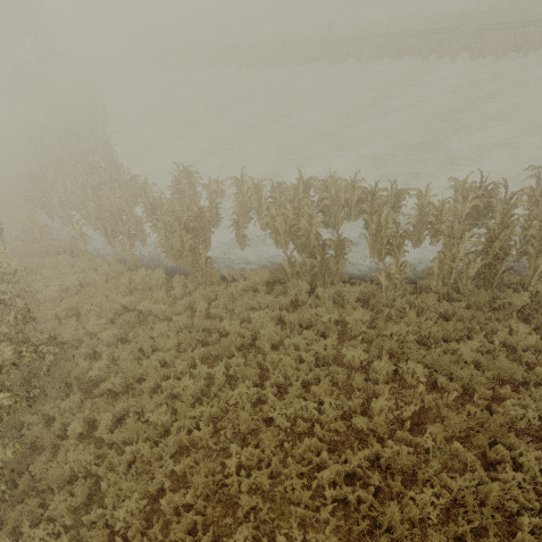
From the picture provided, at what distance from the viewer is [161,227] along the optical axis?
37.8 feet

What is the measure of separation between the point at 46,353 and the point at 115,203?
294 inches

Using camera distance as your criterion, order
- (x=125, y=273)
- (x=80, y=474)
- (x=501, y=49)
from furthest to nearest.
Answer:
(x=501, y=49)
(x=125, y=273)
(x=80, y=474)

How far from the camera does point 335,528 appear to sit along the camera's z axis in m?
6.03

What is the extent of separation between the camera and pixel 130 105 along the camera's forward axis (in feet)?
109

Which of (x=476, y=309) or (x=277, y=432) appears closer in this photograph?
(x=277, y=432)

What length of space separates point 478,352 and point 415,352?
164cm

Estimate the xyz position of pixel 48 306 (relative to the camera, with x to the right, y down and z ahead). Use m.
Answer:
(-6.92, 1.10, 10.59)

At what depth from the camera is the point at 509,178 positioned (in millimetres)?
15125

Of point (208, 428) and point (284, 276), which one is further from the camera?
point (284, 276)

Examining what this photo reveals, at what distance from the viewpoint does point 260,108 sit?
27103 millimetres

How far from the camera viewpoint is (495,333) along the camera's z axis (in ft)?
28.9

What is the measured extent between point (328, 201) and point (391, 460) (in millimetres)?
8033

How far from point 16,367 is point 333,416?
7191 mm

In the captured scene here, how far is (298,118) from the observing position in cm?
2414

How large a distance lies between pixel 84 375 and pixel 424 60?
102 ft

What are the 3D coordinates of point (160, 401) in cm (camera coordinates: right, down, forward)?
(-250, 294, 787)

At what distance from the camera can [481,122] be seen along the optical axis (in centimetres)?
1971

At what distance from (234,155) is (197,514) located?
59.8 ft

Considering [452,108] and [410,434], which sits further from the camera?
[452,108]

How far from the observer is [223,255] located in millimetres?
12616

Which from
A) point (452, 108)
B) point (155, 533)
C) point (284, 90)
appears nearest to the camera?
point (155, 533)
